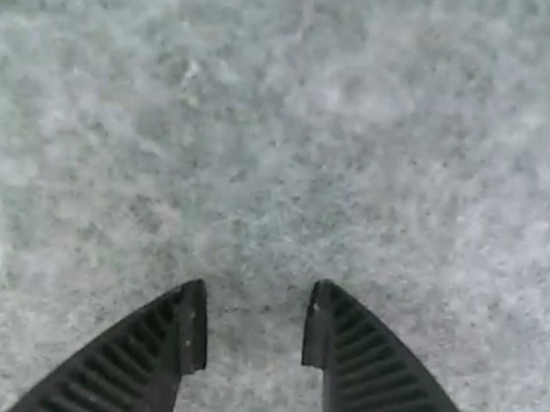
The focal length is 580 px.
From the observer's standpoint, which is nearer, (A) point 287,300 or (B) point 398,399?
(B) point 398,399

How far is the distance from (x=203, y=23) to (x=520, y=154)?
62mm

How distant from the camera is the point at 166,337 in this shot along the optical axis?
0.100m

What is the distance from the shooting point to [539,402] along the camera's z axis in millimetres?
126

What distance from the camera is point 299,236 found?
0.113 m

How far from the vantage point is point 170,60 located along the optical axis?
0.100 meters

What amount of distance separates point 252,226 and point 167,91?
30 mm

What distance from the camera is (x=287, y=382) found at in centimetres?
12.2

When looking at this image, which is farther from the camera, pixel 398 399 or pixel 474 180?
pixel 474 180

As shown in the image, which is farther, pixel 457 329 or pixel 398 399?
pixel 457 329

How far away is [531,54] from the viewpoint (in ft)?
0.350

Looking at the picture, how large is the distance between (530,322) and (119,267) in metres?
0.082

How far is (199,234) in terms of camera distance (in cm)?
11.1

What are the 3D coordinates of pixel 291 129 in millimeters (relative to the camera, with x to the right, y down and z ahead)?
(3, -14, 105)

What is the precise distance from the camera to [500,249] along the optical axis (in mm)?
116

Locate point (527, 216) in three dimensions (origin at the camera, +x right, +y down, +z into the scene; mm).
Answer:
(48, 2, 115)

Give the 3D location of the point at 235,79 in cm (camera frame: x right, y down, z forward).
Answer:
(-0.7, -2.2, 10.2)

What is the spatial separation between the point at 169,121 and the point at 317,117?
2.7cm

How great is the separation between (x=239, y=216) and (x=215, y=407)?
0.042m

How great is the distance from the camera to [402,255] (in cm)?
11.5

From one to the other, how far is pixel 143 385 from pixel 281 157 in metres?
0.046
